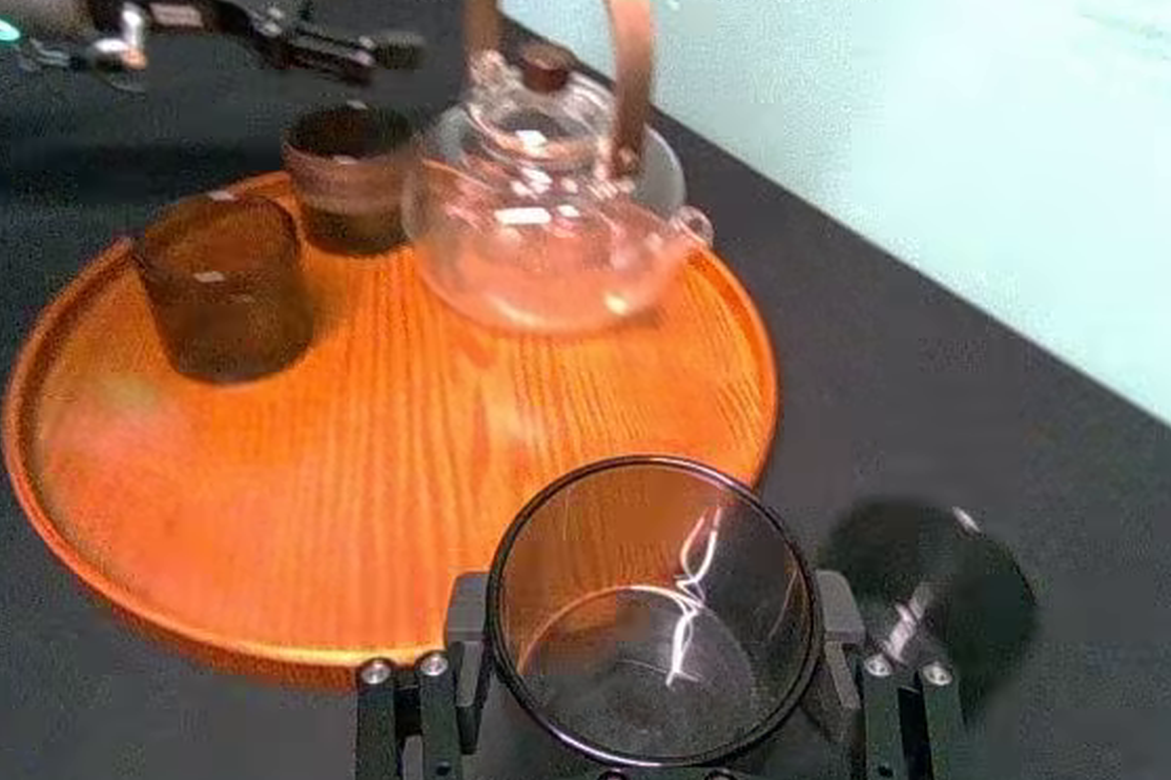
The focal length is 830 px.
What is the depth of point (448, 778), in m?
0.14
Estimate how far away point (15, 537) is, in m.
0.30
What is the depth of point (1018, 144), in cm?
42.7
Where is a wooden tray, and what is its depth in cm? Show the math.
Location: (408, 467)
Opposite edges: (2, 448), (765, 464)
Apparent size = sqrt((765 - 2)**2 + (464 - 448)**2) = 763 px
Actual size ~ 29.6 cm
Distance from the camera = focal length * actual size / apparent size = 830 * 29.6 / 763 = 32.2 cm
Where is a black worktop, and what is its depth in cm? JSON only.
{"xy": [1121, 678], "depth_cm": 29.6}
